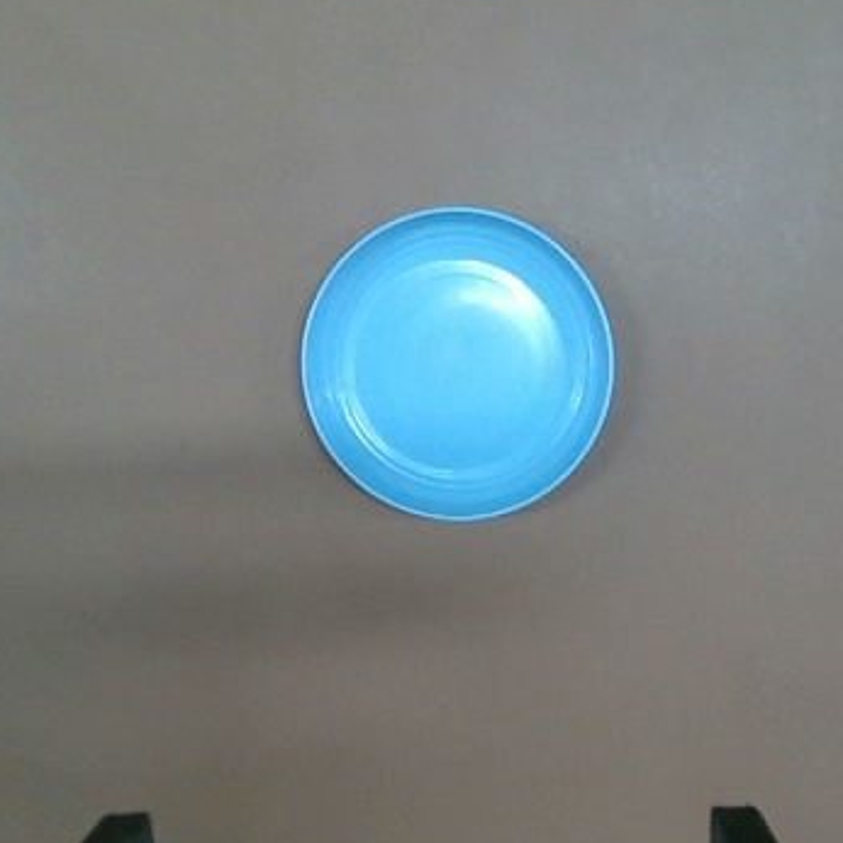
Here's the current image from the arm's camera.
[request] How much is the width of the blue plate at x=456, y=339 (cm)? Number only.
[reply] 19.6
